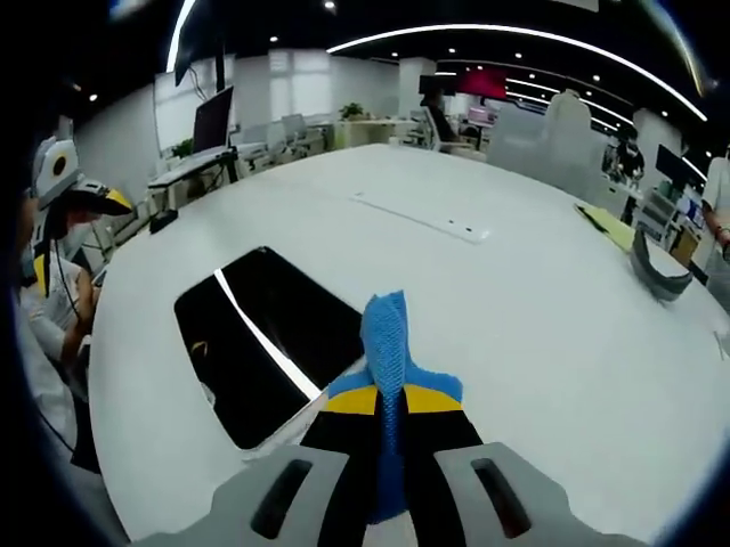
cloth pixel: (386, 353)
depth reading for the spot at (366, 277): 0.266 m.
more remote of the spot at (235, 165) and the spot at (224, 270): The spot at (235, 165).
